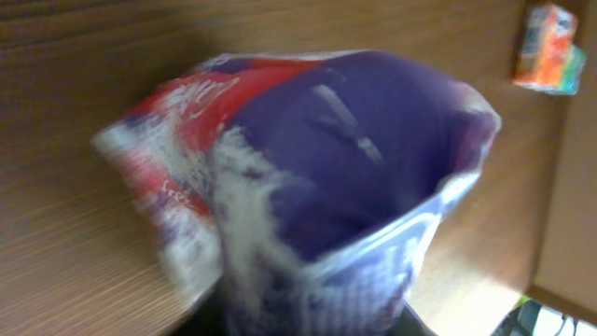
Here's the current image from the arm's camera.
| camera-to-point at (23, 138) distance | 10.9cm |
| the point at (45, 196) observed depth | 11.7cm |
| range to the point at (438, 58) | 24.3cm |
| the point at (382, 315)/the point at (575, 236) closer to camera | the point at (382, 315) |
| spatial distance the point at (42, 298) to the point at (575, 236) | 72.8cm |
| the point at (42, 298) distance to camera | 12.4cm |
